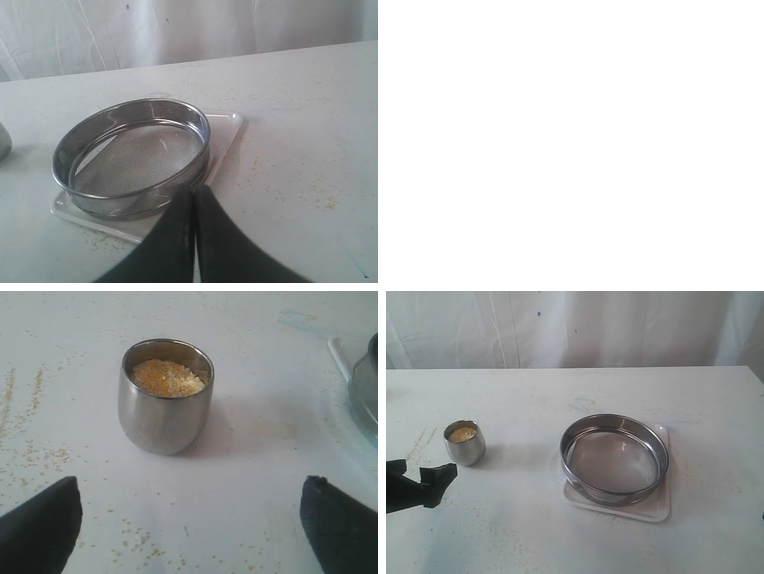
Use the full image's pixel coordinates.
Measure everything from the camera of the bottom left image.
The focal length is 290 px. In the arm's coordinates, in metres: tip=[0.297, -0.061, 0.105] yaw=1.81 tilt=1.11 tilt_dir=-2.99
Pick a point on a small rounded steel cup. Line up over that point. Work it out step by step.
Small rounded steel cup: pixel (165, 397)
Spot straight below the gripper: (165, 567)
Offset right in the picture ≈ -0.013 m
Offset up in the picture ≈ 0.082 m
Picture right, in the arm's axes = (cos(yaw), sin(yaw)) = (cos(1.81), sin(1.81)) = (-0.237, 0.972)
Picture up, in the arm's axes = (-sin(yaw), cos(yaw)) = (-0.972, -0.237)
Move = offset right × picture right + offset up × picture up = -0.013 × (-0.237, 0.972) + 0.082 × (-0.972, -0.237) = (-0.077, -0.032) m
Goal = tip + move = (0.297, -0.061) + (-0.077, -0.032) = (0.220, -0.093) m
Distance to move = √((-0.077)² + (-0.032)²) = 0.083 m
Lined up before moving (within 0.02 m)? 0.083 ≥ 0.02, so no
